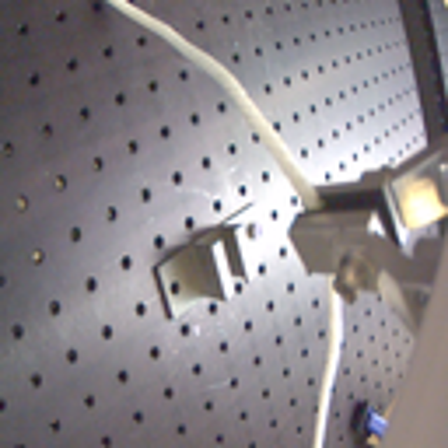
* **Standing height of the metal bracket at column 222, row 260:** 2.9 centimetres
